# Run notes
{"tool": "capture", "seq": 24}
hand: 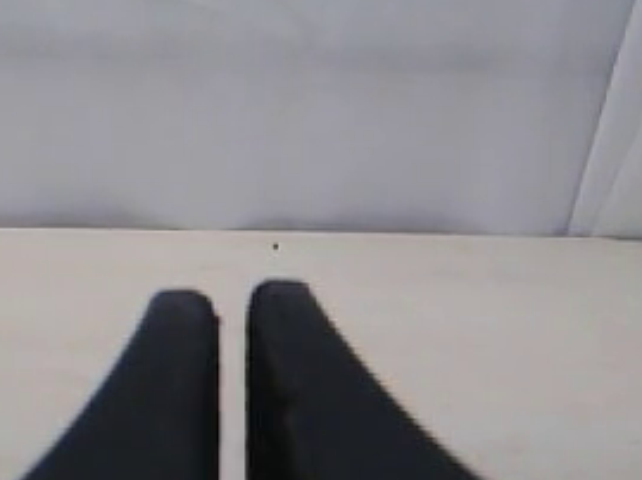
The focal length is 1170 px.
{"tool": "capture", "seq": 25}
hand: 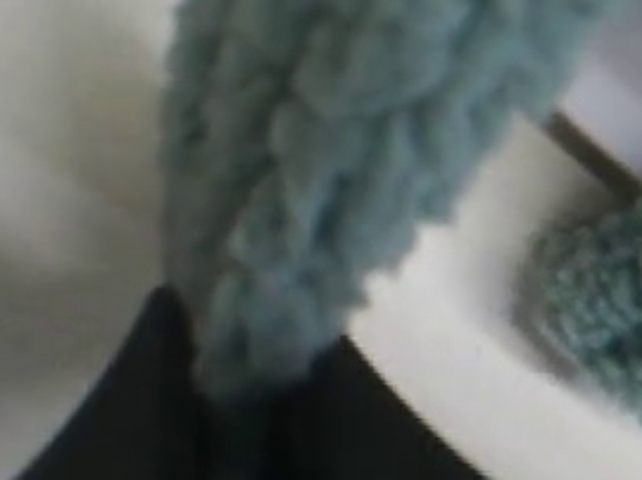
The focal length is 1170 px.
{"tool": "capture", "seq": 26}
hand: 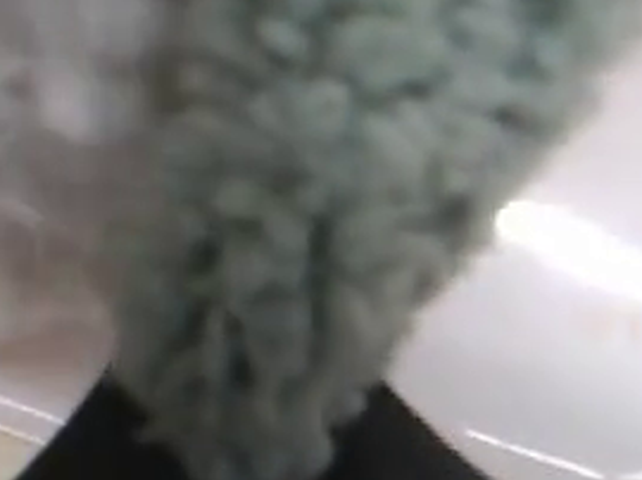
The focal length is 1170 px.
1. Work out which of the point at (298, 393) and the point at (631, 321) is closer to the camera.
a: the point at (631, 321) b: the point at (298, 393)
b
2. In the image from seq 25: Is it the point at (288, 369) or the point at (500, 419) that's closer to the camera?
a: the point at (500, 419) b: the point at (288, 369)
b
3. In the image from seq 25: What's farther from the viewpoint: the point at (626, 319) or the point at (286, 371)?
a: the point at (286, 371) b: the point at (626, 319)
b
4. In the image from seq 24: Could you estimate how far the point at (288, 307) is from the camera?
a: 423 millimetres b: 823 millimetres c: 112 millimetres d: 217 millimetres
c
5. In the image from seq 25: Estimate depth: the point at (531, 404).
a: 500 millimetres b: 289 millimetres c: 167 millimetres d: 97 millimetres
c
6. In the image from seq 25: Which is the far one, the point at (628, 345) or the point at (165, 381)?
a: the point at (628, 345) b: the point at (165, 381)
a
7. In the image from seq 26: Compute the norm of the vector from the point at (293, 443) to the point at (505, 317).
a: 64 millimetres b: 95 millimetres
b
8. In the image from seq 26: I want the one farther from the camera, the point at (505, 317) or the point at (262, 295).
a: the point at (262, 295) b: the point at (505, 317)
b
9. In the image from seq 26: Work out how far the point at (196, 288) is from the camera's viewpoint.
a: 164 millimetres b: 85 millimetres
b
